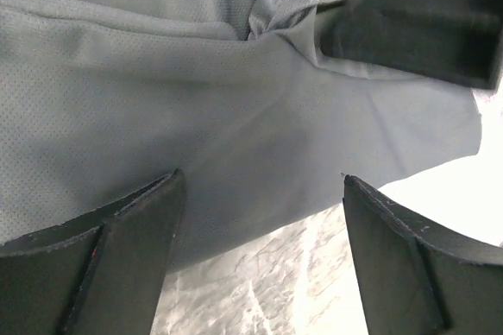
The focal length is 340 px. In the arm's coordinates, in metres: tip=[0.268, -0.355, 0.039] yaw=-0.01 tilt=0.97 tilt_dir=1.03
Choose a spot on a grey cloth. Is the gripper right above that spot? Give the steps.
Grey cloth: at (160, 53)
Going straight down, the gripper lands at: (235, 173)
Offset right in the picture ≈ -0.037 m
Offset up in the picture ≈ 0.055 m
Picture right, in the arm's axes = (cos(yaw), sin(yaw)) = (cos(-0.01), sin(-0.01)) = (1.000, -0.010)
Picture up, in the arm's axes = (-sin(yaw), cos(yaw)) = (0.010, 1.000)
Move = offset right × picture right + offset up × picture up = -0.037 × (1.000, -0.010) + 0.055 × (0.010, 1.000) = (-0.036, 0.055) m
Target = tip + move = (0.268, -0.355) + (-0.036, 0.055) = (0.232, -0.300) m
Length of the move = √((-0.036)² + 0.055²) = 0.066 m
Lined up (within 0.02 m)? 0.066 ≥ 0.02, so no
